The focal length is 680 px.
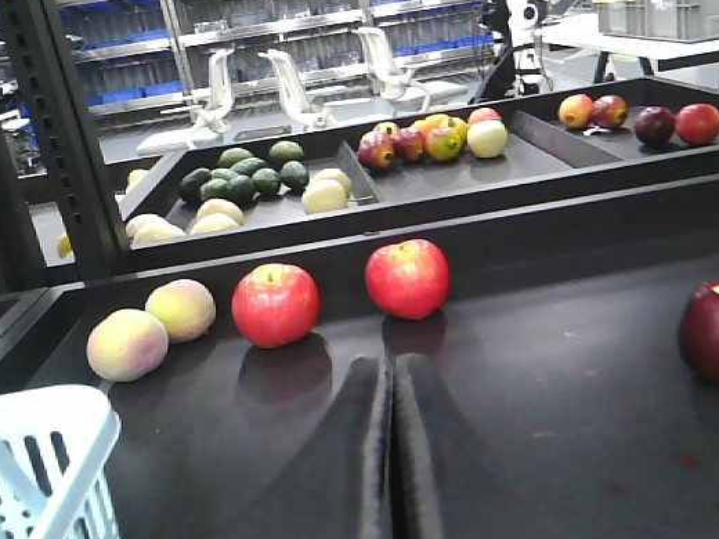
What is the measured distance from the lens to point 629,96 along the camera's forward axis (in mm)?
1635

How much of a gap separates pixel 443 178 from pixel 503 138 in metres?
0.18

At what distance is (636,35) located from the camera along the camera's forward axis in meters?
2.37

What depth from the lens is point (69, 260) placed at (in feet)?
3.32

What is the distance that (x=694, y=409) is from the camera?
0.56 m

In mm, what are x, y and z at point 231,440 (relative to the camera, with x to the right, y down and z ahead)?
(-117, 156, 645)

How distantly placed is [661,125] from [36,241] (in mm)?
1089

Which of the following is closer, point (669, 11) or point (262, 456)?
point (262, 456)

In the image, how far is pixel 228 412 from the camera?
2.263 ft

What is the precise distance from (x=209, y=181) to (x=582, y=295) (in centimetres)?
87.1

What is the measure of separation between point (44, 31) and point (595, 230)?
72.6 cm

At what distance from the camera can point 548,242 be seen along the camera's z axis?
2.957ft

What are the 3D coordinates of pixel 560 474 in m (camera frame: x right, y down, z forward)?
(0.152, 0.155, 0.521)

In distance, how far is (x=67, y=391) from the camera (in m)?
0.45

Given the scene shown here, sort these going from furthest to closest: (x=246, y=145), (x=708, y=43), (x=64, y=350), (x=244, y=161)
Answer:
(x=708, y=43), (x=246, y=145), (x=244, y=161), (x=64, y=350)

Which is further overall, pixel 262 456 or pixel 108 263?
pixel 108 263

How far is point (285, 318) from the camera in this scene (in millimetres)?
763

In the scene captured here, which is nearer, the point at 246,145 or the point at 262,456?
the point at 262,456

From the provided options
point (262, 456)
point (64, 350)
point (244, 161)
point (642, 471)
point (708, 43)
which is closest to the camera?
point (642, 471)

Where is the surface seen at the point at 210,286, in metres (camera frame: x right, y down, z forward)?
(-0.191, 0.022, 0.894)

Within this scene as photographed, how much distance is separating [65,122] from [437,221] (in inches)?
18.86

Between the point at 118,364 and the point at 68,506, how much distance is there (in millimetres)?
416

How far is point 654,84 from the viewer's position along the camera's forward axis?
62.23 inches
